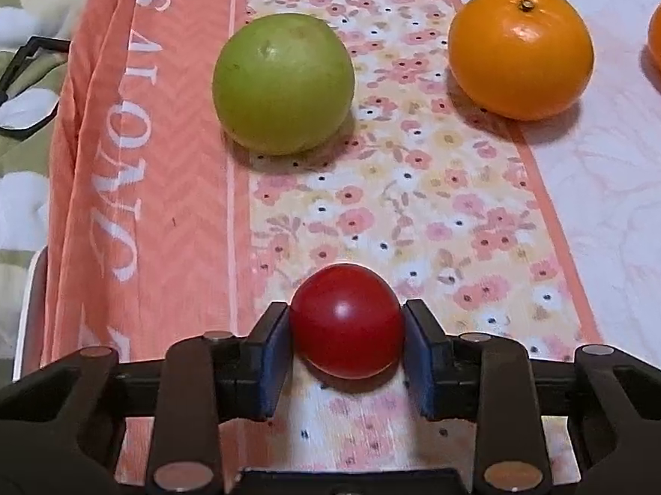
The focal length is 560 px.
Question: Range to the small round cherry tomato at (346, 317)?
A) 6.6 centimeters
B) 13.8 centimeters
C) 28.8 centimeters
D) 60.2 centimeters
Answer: B

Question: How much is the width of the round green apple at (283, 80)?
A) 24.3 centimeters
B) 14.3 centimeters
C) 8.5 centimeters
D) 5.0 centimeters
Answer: D

